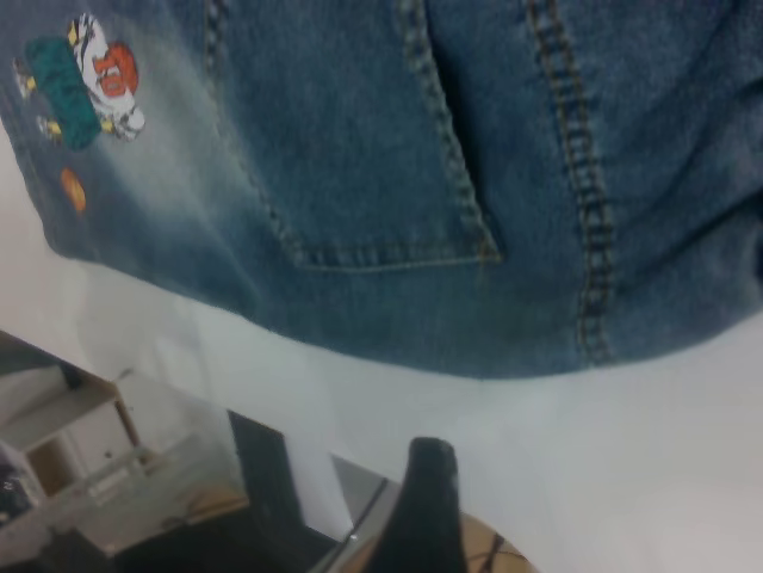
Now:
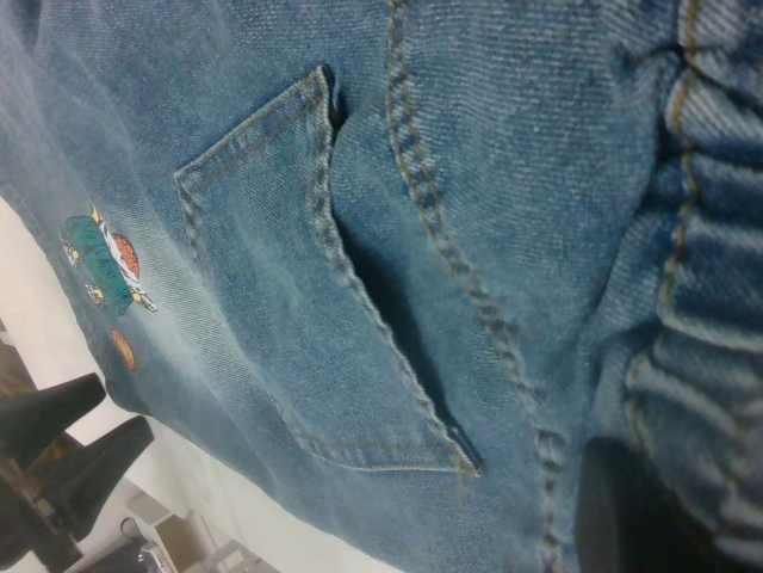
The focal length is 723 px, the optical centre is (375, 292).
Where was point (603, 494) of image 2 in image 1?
on the gripper
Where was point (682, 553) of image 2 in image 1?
on the gripper
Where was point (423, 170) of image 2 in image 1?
out of view
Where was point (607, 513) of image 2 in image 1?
on the gripper
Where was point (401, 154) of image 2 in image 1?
out of view
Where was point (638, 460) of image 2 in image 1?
on the gripper
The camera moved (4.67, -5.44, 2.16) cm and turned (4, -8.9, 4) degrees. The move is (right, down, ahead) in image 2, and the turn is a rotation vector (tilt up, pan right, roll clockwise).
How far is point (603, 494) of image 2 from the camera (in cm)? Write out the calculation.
Match in image 1: it moves with the camera, so can't triangulate
Depth by eye ≈ 10.9 cm
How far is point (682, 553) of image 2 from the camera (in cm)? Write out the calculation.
Match in image 1: it moves with the camera, so can't triangulate
Depth by eye ≈ 8.8 cm
